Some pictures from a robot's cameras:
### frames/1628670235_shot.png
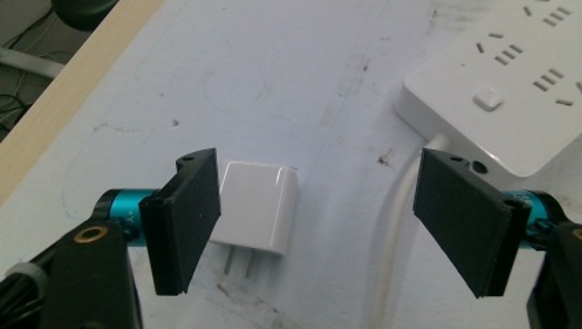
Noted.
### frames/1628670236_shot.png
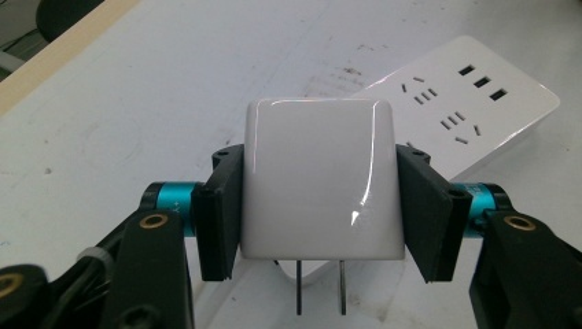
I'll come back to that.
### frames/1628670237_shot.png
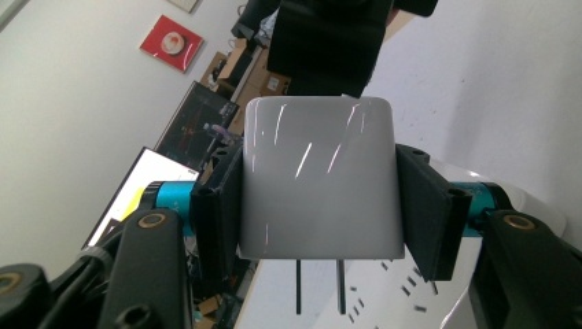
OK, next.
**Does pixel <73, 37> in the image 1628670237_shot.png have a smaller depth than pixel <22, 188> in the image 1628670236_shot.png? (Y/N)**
N

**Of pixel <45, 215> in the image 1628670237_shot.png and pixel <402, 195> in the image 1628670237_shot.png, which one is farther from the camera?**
pixel <45, 215> in the image 1628670237_shot.png

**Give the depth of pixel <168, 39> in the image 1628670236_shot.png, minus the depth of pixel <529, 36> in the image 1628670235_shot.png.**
0.127 meters

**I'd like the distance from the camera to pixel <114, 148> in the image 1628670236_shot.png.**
about 0.247 meters

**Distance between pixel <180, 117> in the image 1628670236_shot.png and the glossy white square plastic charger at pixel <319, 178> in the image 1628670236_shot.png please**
about 0.198 meters

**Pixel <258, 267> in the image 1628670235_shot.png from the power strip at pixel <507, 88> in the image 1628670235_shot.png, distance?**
about 0.177 meters

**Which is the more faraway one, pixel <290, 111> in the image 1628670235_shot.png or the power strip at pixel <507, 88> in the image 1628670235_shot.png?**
pixel <290, 111> in the image 1628670235_shot.png

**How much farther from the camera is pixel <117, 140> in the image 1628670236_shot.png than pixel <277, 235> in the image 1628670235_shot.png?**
0.091 meters

